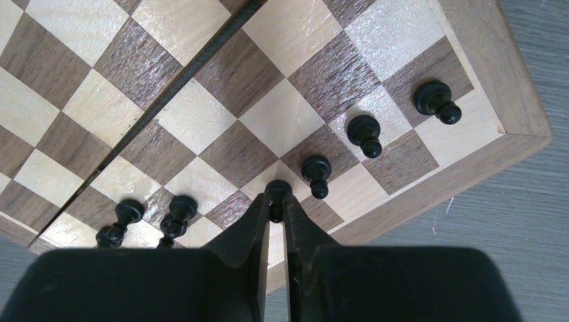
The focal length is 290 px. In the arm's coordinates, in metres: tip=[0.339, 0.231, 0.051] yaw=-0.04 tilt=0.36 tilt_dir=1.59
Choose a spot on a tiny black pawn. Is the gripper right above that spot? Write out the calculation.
Tiny black pawn: at (364, 129)
Going straight down, the gripper lands at: (275, 186)
Gap right in the image ≈ 0.042 m
Gap up in the image ≈ 0.038 m
Image right, in the arm's axes = (cos(yaw), sin(yaw)) = (cos(-0.04), sin(-0.04)) = (0.999, -0.040)
Image up, in the arm's axes = (-sin(yaw), cos(yaw)) = (0.040, 0.999)
Move = gap right × image right + gap up × image up = 0.042 × (0.999, -0.040) + 0.038 × (0.040, 0.999) = (0.043, 0.036) m
Target = tip + move = (0.339, 0.231) + (0.043, 0.036) = (0.382, 0.267) m
Distance to move = √(0.043² + 0.036²) = 0.056 m
Lined up (within 0.02 m)? 0.056 ≥ 0.02, so no
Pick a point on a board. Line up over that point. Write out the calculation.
Board: at (327, 60)
Going straight down, the gripper lands at: (275, 186)
Gap right in the image ≈ 0.022 m
Gap up in the image ≈ 0.067 m
Image right, in the arm's axes = (cos(yaw), sin(yaw)) = (cos(-0.04), sin(-0.04)) = (0.999, -0.040)
Image up, in the arm's axes = (-sin(yaw), cos(yaw)) = (0.040, 0.999)
Move = gap right × image right + gap up × image up = 0.022 × (0.999, -0.040) + 0.067 × (0.040, 0.999) = (0.025, 0.066) m
Target = tip + move = (0.339, 0.231) + (0.025, 0.066) = (0.364, 0.297) m
Distance to move = √(0.025² + 0.066²) = 0.071 m
Already lined up (within 0.02 m)? 0.071 ≥ 0.02, so no
